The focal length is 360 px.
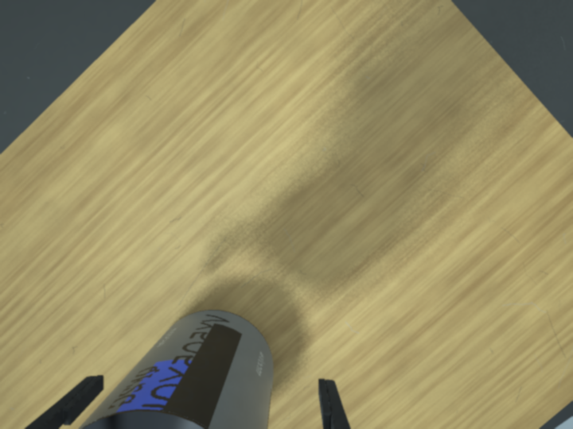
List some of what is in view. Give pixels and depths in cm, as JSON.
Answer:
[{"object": "can", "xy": [195, 379], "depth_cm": 14.0}]

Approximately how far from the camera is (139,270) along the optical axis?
0.222 m

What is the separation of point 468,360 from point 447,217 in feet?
0.297

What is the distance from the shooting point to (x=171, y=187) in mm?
219

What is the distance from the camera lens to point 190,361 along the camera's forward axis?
0.501 ft

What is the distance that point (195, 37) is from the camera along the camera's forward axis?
8.40 inches

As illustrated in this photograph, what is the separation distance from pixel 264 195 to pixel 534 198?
16.3 centimetres

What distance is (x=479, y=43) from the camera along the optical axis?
8.30 inches

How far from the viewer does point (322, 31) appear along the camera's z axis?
0.695ft

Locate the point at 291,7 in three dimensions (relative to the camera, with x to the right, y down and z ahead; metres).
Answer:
(0.003, -0.123, 0.211)

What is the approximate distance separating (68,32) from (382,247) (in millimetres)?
231

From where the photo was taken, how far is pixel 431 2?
21.0cm

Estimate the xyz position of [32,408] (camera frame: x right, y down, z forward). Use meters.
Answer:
(-0.163, 0.125, 0.229)

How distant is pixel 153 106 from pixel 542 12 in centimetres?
23.7

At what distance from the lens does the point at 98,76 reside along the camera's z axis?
0.216 m
